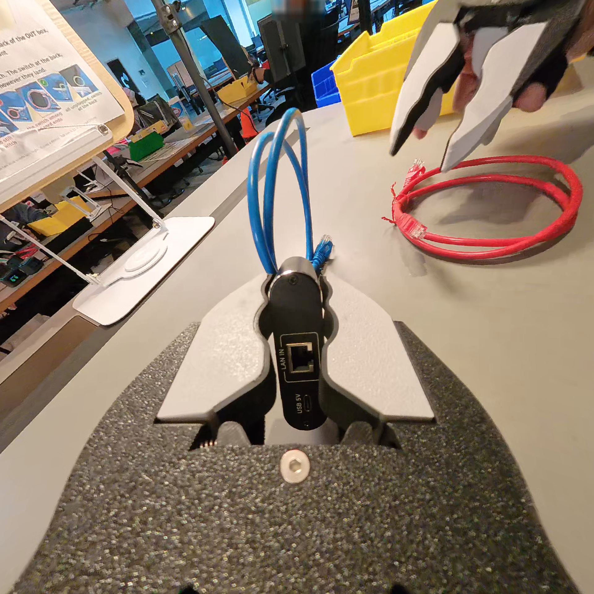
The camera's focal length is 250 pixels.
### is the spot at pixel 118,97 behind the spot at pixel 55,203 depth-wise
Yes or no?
No

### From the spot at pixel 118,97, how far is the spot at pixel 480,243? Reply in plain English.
My estimate is 517 mm.

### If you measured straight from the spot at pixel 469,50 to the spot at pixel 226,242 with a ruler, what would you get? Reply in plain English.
Looks like 317 mm.

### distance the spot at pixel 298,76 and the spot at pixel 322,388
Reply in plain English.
2300 mm or so.

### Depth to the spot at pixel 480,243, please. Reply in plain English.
The spot at pixel 480,243 sits about 191 mm away.

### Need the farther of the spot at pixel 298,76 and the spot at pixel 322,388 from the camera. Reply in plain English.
Looks like the spot at pixel 298,76.

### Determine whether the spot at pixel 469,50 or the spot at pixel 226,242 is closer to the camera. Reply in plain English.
The spot at pixel 469,50 is closer to the camera.

